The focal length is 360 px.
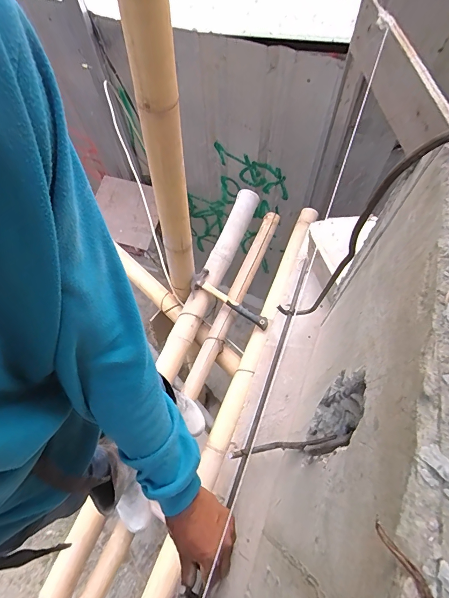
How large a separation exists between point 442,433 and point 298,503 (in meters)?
0.242

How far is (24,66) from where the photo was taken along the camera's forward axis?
0.592ft

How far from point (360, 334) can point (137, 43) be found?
0.635 m

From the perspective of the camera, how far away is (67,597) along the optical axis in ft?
3.370

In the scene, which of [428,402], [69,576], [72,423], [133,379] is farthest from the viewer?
[69,576]

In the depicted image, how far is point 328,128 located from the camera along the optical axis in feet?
4.528

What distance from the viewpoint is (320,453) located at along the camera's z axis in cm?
32.4

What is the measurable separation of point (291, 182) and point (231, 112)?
0.418 m

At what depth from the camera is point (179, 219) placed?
106.2 centimetres

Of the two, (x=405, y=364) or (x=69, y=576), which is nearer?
(x=405, y=364)

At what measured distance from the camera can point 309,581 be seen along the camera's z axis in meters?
0.248

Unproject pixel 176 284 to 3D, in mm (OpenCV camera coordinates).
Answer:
(-175, -54, 1315)

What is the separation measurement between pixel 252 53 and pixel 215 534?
4.619 feet

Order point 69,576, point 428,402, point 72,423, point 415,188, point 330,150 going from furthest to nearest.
1. point 330,150
2. point 69,576
3. point 72,423
4. point 415,188
5. point 428,402

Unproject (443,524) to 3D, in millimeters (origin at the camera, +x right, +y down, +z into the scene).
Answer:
(94, 96, 152)

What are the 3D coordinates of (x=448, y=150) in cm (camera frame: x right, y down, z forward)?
(16.9, -11.2, 26.9)

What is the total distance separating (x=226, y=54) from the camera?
128.3 centimetres

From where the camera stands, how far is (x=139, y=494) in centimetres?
108.6

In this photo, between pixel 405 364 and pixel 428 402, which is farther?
pixel 405 364

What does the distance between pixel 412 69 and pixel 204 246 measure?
209.0cm

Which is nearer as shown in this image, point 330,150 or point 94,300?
point 94,300

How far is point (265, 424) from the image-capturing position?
56.8cm

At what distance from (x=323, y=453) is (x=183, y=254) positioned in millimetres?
936
